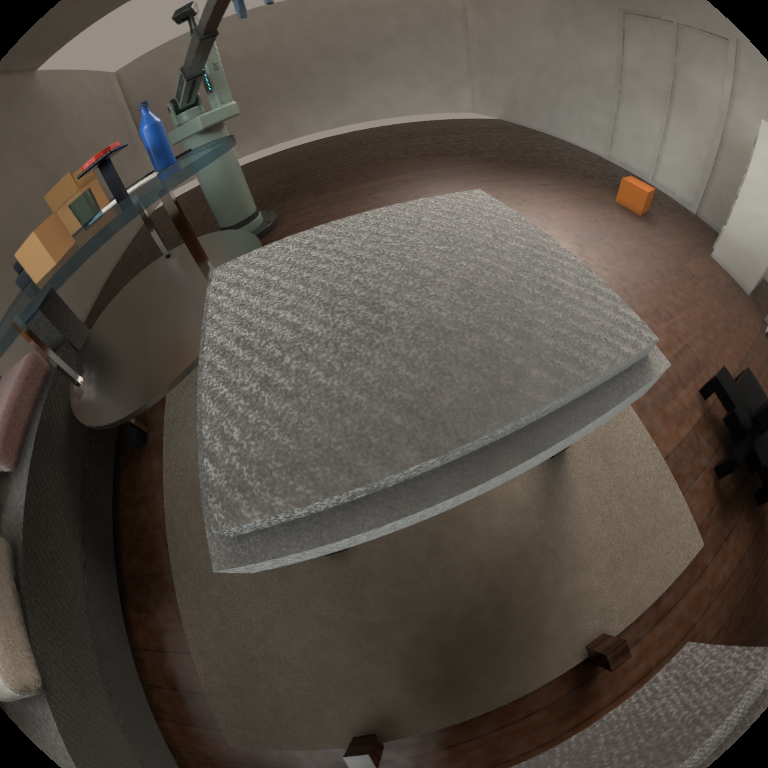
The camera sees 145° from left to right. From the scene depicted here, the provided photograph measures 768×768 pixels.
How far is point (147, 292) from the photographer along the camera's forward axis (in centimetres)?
82.4

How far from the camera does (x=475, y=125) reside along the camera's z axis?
316.7cm

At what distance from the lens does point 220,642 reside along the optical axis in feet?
1.727

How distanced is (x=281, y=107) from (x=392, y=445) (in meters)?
5.691

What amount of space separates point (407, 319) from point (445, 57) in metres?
6.467

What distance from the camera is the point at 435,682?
1.485 ft

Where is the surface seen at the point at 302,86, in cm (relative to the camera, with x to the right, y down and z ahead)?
(-131.6, -480.3, 306.2)

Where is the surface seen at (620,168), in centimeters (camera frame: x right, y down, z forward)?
(285.9, -260.5, 218.0)

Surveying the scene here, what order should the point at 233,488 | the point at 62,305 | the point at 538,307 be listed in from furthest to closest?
1. the point at 62,305
2. the point at 538,307
3. the point at 233,488

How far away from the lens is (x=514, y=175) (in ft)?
5.987

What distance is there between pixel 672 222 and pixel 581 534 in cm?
274.8

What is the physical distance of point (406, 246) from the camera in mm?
508

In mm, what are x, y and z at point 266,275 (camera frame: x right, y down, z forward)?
(-223, -205, 519)

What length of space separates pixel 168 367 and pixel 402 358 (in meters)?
0.574

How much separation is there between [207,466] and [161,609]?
0.817 metres

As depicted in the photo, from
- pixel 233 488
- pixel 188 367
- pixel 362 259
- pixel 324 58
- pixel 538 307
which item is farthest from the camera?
pixel 324 58

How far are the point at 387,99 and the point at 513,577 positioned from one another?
20.598 feet

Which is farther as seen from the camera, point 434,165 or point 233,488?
point 434,165

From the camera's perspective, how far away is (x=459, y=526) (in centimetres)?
66.6

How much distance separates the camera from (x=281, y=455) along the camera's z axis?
321 mm

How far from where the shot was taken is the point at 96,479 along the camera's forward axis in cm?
70.7

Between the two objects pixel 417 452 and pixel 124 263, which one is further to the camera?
pixel 124 263

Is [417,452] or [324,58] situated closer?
[417,452]
